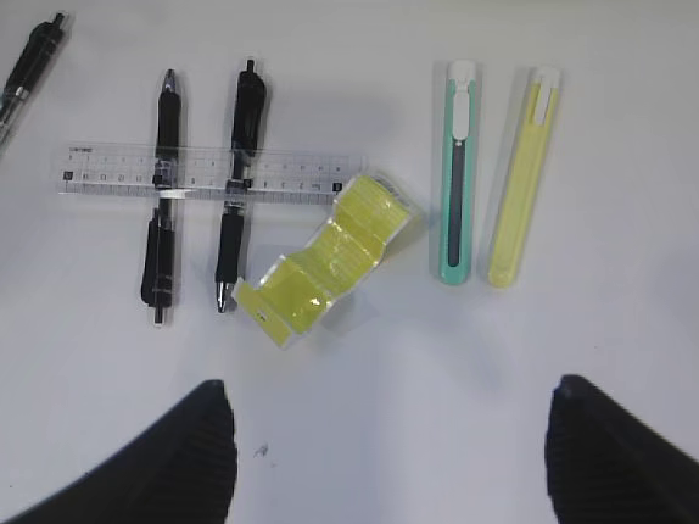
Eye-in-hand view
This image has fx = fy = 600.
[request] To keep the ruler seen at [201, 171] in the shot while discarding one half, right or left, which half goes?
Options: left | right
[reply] right
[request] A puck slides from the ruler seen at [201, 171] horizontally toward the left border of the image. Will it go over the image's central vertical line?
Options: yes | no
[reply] no
